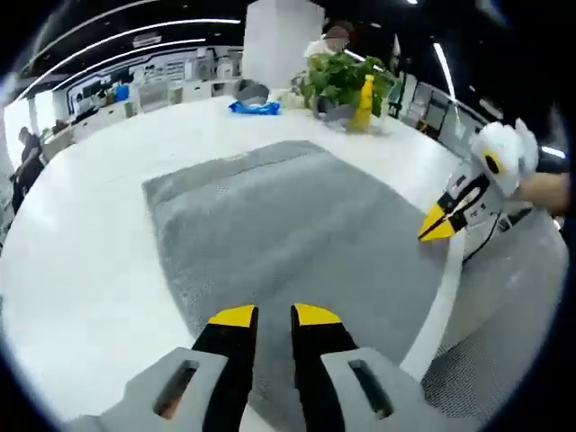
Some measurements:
Q1. the spot at (360, 156) or the spot at (352, 290) nearer to camera
A1. The spot at (352, 290) is closer.

Q2. For this image, determine the depth of the spot at (331, 283).
A2. I'd estimate 0.166 m.

Q3. Please tell me the depth of the spot at (413, 321) as seen from the camera.
A3. Estimated at 0.140 m.

Q4. distance the spot at (360, 156) and the spot at (352, 290)
A4. Approximately 0.363 m.

Q5. How far back from the lens is the spot at (345, 121)?
A5. About 0.523 m.

